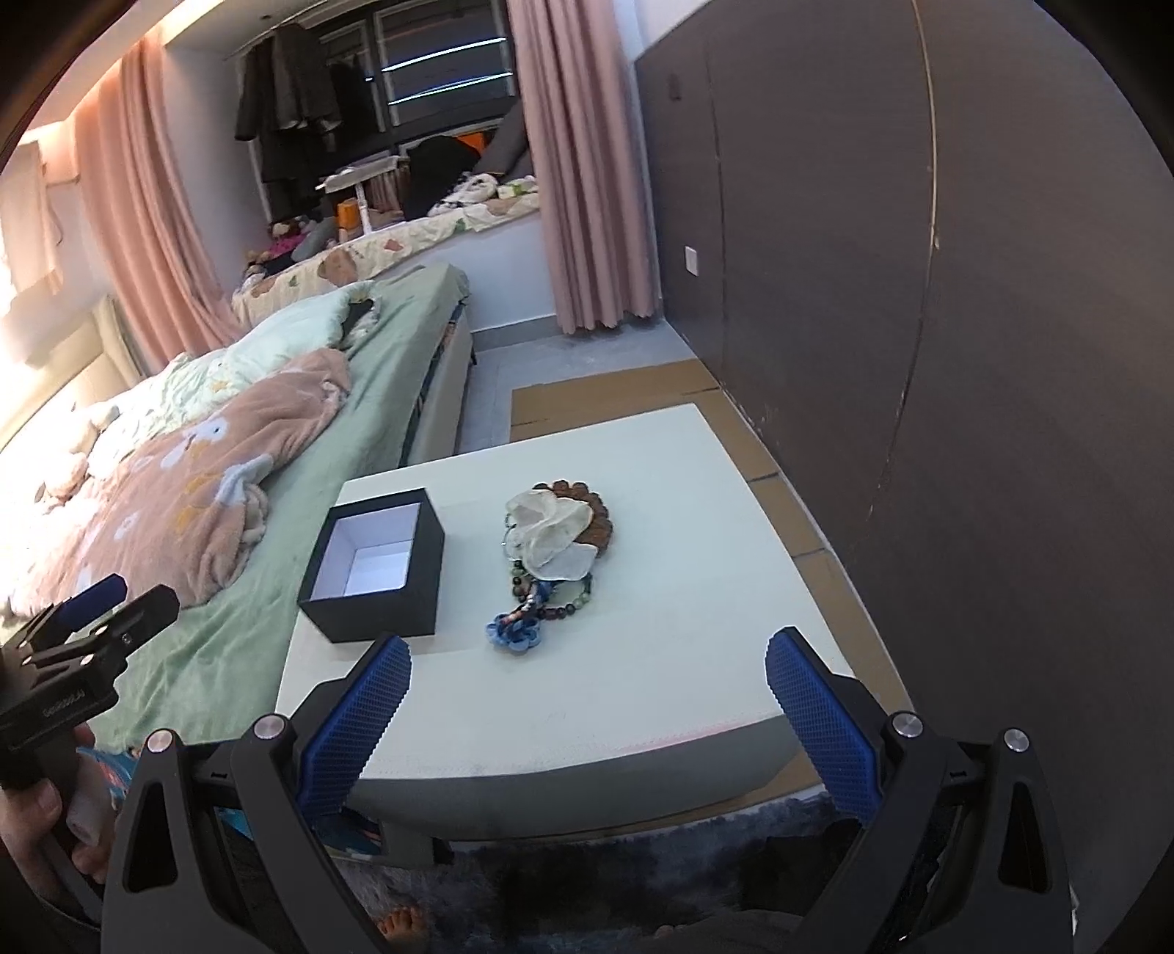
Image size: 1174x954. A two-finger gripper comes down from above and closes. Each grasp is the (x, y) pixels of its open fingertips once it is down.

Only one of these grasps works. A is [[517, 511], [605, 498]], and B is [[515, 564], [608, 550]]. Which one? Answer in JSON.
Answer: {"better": "B", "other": "off_balance"}

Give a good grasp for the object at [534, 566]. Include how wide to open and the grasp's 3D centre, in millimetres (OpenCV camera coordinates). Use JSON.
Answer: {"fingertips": [[519, 578], [604, 516]], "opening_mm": 88, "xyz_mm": [-18, 34, 355]}

